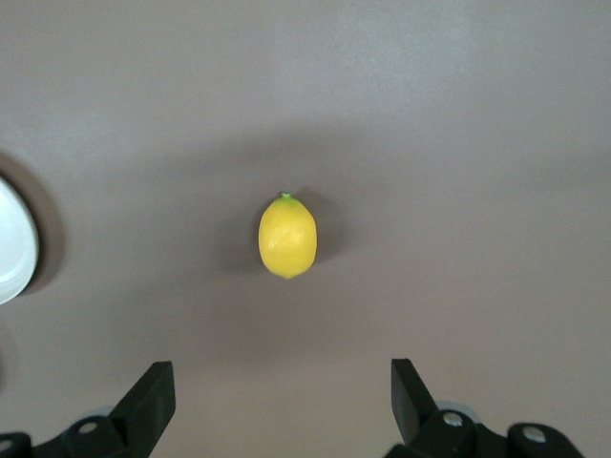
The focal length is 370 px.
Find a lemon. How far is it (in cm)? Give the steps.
Location: (287, 228)
Edge pixels: (287, 193), (287, 278)
Size in pixels = 278 − 193 = 85 px
Physical size ≈ 9.0 cm
Distance from the camera = focal length × physical size / size in pixels = 370 × 9.0 / 85 = 39.2 cm
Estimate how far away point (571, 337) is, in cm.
45.4
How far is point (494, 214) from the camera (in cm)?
41.0
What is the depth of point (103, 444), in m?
0.10
